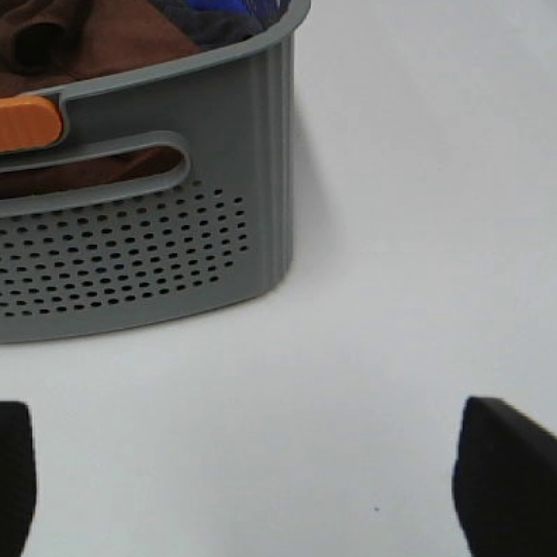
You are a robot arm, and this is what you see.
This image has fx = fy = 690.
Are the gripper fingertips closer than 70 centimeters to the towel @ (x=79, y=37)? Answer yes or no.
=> Yes.
